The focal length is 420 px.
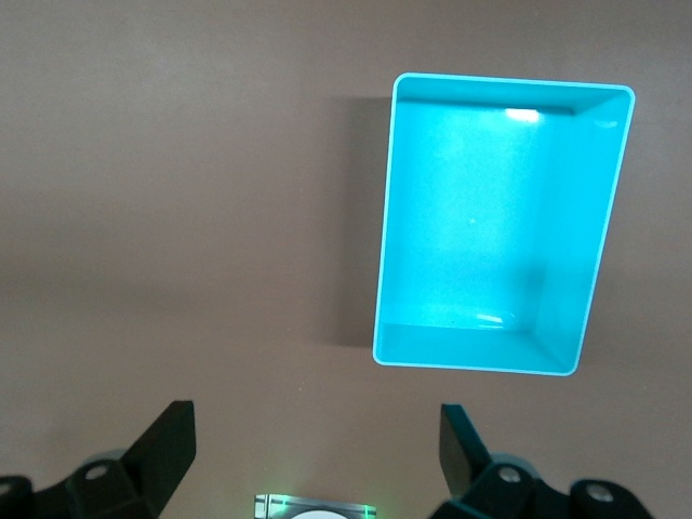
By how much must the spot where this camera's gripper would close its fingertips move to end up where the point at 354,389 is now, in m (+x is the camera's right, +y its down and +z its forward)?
(0.019, 0.129, 0.450)

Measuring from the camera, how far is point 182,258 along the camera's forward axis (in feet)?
1.878

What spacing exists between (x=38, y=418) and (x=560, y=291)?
0.782 meters

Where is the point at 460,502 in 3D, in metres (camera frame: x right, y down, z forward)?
(0.024, 0.053, 0.091)

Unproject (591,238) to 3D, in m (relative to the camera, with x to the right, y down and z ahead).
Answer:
(0.261, -0.024, 0.445)

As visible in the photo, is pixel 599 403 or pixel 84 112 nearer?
pixel 84 112

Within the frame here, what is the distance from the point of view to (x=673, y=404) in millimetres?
602

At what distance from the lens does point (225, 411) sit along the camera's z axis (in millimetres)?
631

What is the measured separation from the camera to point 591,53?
492mm

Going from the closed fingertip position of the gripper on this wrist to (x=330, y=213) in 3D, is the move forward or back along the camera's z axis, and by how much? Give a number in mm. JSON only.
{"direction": "forward", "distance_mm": 386}

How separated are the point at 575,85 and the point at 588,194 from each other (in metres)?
0.121

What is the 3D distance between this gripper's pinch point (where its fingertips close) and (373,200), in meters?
0.407

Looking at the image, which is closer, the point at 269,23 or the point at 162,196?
the point at 269,23

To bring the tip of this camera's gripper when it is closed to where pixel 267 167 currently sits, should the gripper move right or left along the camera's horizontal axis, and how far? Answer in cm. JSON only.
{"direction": "left", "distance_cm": 9.3}

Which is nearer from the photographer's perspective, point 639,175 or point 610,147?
point 610,147

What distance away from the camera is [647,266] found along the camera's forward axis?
0.553 meters

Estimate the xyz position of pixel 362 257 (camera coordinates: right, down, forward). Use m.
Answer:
(0.019, -0.004, 0.563)

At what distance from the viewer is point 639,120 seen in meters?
0.508

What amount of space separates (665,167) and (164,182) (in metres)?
0.640

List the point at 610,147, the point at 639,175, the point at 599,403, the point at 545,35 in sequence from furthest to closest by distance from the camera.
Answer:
the point at 599,403 → the point at 639,175 → the point at 545,35 → the point at 610,147

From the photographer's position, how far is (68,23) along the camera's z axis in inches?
19.80

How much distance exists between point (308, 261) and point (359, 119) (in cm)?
19.4

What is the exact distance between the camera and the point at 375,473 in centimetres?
64.9

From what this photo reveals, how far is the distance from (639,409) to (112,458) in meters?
0.713

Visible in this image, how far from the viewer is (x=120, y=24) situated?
0.501 meters

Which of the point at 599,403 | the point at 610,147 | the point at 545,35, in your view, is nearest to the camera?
the point at 610,147

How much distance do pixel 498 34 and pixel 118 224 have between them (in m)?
0.541
